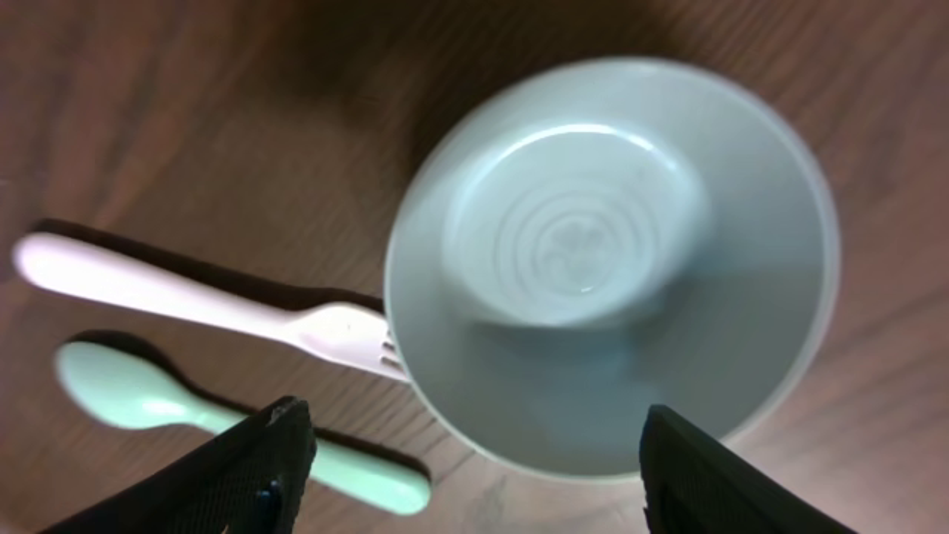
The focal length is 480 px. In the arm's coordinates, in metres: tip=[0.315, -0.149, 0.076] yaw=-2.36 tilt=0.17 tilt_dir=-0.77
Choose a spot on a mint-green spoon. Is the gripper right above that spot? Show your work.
Mint-green spoon: at (123, 390)
Going straight down, the gripper lands at: (472, 303)
Error right in the picture ≈ -0.141 m
Error up in the picture ≈ -0.040 m
Picture right, in the arm's axes = (cos(yaw), sin(yaw)) = (cos(-2.36), sin(-2.36)) = (-0.710, -0.704)
Picture up, in the arm's axes = (-sin(yaw), cos(yaw)) = (0.704, -0.710)
Move = error right × picture right + error up × picture up = -0.141 × (-0.710, -0.704) + (-0.040) × (0.704, -0.710) = (0.072, 0.128) m
Goal = tip + move = (0.315, -0.149) + (0.072, 0.128) = (0.387, -0.021) m
Distance to move = √(0.072² + 0.128²) = 0.147 m
Lined up (within 0.02 m)? 0.147 ≥ 0.02, so no
